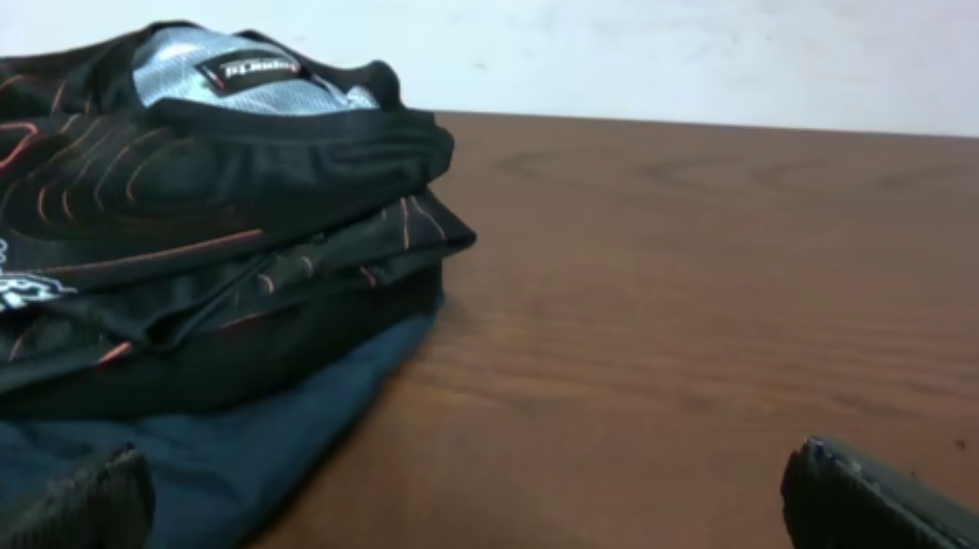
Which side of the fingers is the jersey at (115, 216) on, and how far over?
left: 0.126m
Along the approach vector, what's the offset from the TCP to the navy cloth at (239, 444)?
roughly 0.111m
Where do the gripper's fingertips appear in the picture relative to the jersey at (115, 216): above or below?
below
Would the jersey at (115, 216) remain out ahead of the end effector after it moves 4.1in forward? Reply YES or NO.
YES
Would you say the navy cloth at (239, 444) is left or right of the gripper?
left
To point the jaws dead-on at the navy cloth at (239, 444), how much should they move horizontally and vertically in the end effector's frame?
left: 0.082m / down: 0.099m
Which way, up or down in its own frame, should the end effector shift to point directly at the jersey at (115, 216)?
down
